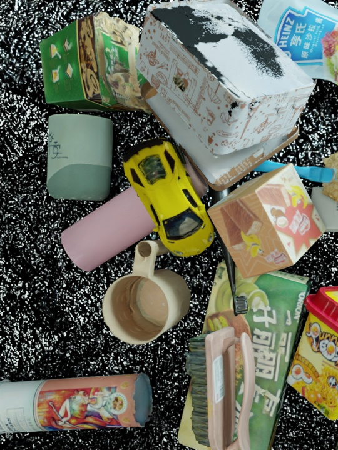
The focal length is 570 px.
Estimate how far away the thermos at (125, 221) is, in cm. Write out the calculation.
Edges: (68, 257), (197, 172)
True span parallel to the image plane ≈ 19.9 cm
Span in pixels = √((197 - 68)² + (257 - 172)²) = 154 px
Distance = focal length · true span / span in pixels = 570 · 19.9 / 154 = 73.7 cm
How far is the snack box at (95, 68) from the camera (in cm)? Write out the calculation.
Edges: (42, 77), (144, 78)
True span parallel to the image plane ≈ 13.1 cm
Span in pixels = √((144 - 42)² + (78 - 77)²) = 102 px
Distance = focal length · true span / span in pixels = 570 · 13.1 / 102 = 73.2 cm
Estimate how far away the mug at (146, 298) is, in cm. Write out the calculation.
Edges: (110, 330), (182, 278)
True span parallel to the image plane ≈ 11.3 cm
Span in pixels = √((182 - 110)² + (330 - 278)²) = 89 px
Distance = focal length · true span / span in pixels = 570 · 11.3 / 89 = 72.4 cm
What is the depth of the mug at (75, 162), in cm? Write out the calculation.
Edges: (79, 114), (79, 200)
True span parallel to the image plane ≈ 11.5 cm
Span in pixels = 200 - 114 = 86 px
Distance = focal length · true span / span in pixels = 570 · 11.5 / 86 = 76.2 cm
